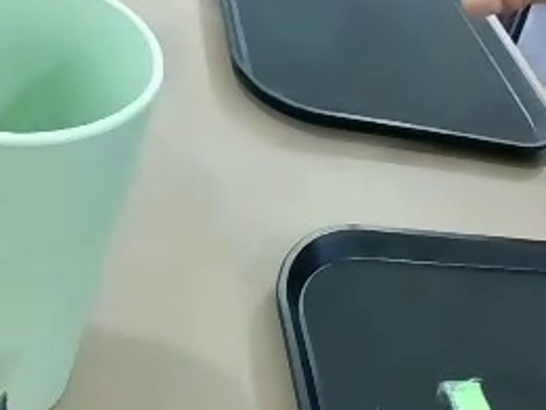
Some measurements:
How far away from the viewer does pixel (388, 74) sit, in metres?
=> 0.564 metres
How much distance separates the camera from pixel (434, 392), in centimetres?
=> 35.5 centimetres
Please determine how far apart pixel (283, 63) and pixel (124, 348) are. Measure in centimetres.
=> 27.3 centimetres
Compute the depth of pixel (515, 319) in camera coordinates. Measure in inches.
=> 16.0 inches
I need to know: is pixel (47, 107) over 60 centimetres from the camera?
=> no
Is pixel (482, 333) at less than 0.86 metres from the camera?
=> yes
